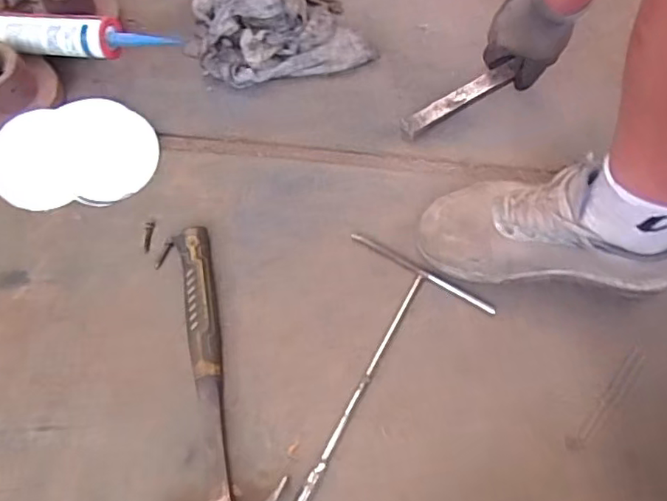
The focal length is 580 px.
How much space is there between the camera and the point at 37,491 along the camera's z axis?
60.9 centimetres

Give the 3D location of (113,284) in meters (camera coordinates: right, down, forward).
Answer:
(-0.256, 0.037, 0.690)

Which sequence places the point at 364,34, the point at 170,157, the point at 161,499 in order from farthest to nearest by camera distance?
the point at 364,34
the point at 170,157
the point at 161,499

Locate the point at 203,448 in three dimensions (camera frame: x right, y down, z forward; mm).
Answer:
(-132, 197, 618)

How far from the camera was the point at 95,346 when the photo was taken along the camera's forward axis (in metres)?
0.669

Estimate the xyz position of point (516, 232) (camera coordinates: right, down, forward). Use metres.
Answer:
(0.195, -0.022, 0.622)

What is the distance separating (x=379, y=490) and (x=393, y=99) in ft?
1.594

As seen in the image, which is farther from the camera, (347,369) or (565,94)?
(565,94)

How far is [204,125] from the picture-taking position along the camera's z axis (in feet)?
2.532

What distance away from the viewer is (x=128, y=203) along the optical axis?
2.357 feet

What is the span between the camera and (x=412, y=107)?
2.594 ft

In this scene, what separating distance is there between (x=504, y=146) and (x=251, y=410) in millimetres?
462

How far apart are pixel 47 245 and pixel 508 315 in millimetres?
547

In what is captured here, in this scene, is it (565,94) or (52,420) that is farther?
(565,94)

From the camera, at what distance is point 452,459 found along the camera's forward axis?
61.8 cm

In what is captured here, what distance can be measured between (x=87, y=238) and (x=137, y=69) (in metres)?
0.258

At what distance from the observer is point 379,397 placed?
2.094 ft

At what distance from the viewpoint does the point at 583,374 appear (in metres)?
0.659

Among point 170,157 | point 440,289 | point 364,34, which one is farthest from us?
point 364,34

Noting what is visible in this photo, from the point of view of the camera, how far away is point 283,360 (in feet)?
2.159

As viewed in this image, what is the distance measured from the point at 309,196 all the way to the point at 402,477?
334 mm

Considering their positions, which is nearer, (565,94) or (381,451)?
(381,451)

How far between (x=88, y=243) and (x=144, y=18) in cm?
37.1
